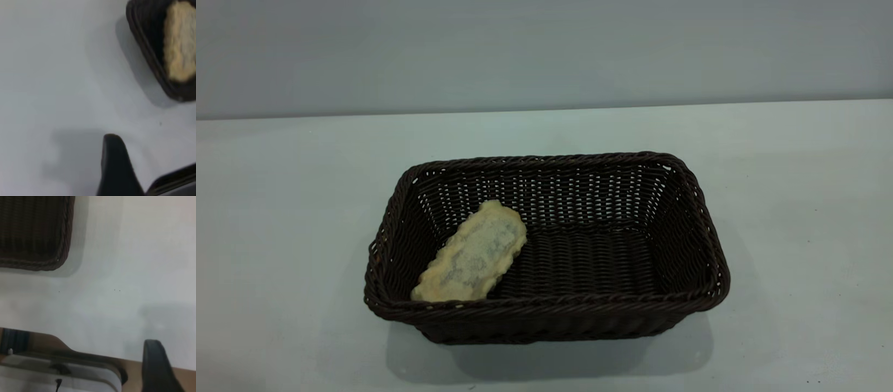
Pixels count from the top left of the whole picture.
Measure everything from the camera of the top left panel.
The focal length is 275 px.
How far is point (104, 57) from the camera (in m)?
0.55
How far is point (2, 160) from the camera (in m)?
0.55
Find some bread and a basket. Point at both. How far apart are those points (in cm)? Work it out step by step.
Bread: pixel (181, 41), depth ≈ 46.6 cm
Basket: pixel (141, 30), depth ≈ 44.8 cm
Difference across the image ≈ 7.3 cm
Depth difference = 46.6 - 44.8 = 1.8 cm
Distance = √(difference across the image² + depth difference²) = √(7.3² + 1.8²) = 7.5 cm
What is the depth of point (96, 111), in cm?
53.7
